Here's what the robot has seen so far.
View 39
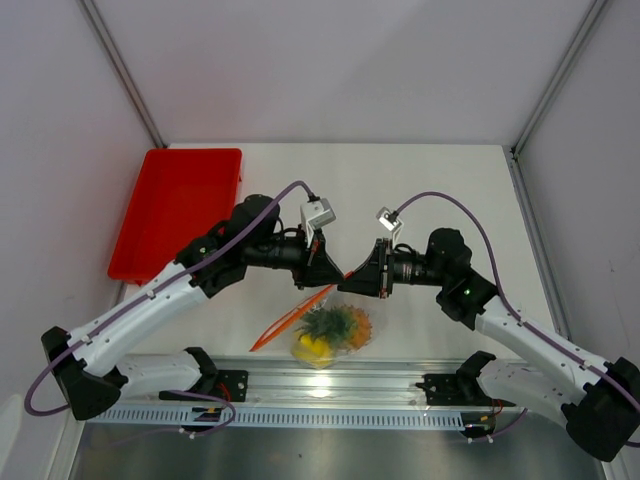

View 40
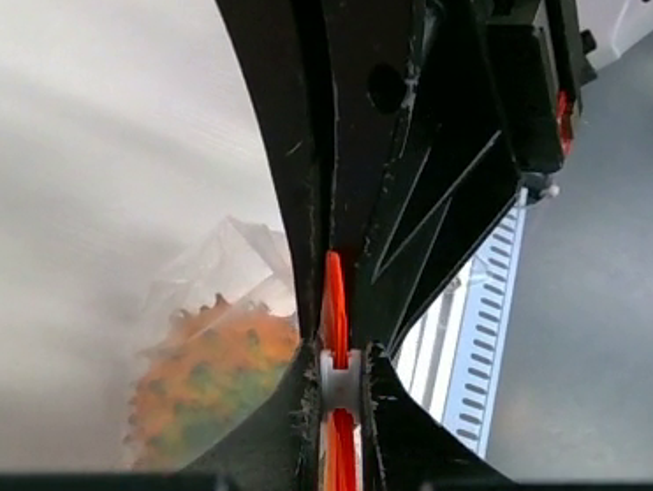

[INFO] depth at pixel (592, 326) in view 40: 54.9 centimetres
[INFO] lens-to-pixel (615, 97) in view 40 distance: 64.7 centimetres
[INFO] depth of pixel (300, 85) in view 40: 15.2 centimetres
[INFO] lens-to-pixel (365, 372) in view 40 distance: 12.5 centimetres
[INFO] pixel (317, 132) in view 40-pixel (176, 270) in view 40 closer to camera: pixel (317, 132) in view 40
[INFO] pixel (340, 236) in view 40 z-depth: 15.6 centimetres
